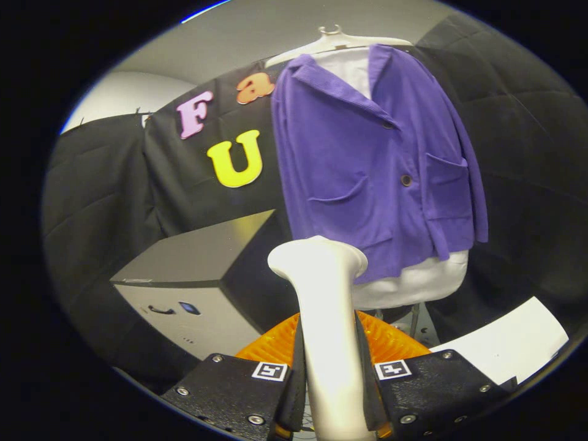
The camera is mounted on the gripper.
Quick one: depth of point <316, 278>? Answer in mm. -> 131
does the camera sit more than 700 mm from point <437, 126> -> No
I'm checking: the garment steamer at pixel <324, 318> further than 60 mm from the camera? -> Yes
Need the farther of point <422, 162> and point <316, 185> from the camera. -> point <316, 185>
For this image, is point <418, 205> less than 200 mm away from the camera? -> No
